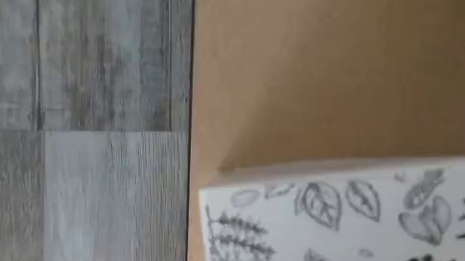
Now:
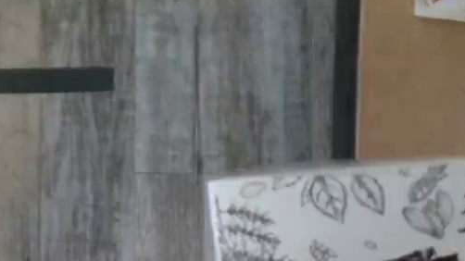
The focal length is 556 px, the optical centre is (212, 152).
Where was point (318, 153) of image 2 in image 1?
[179, 104]
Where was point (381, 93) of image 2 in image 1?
[218, 19]
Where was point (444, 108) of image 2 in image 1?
[292, 36]
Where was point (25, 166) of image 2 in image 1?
out of view
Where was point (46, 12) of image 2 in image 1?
out of view
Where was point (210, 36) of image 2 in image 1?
out of view
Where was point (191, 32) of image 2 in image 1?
out of view
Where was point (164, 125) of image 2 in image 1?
out of view
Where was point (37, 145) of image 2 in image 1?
out of view
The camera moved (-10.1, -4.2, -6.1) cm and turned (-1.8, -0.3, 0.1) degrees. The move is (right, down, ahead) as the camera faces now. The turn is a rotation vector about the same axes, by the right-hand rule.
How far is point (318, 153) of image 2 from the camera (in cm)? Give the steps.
Match in image 1: (179, 104)
Lens distortion: small
Corrected for the turn = (179, 104) rotated by (1.8, 0.3, -0.1) degrees = (182, 86)
Shift in x = 182 - 318 = -136 px
Pixels from centre = 182 - 212 = -30 px
Depth = (focal length * move right - pixels from centre * move ahead) / shift = (556 * (-10.1) - (-30) * (-6.1)) / (-136) = (-5615.6 - 183) / (-136) = -5798.6 / (-136) = 42.6 cm
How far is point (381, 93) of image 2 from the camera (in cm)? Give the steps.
Match in image 1: (218, 19)
Lens distortion: small
Corrected for the turn = (218, 19) rotated by (1.8, 0.3, -0.1) degrees = (221, 0)
Shift in x = 221 - 381 = -160 px
Pixels from centre = 221 - 212 = 9 px
Depth = (focal length * move right - pixels from centre * move ahead) / shift = (556 * (-10.1) - 9 * (-6.1)) / (-160) = (-5615.6 - (-54.9)) / (-160) = -5560.7 / (-160) = 34.8 cm
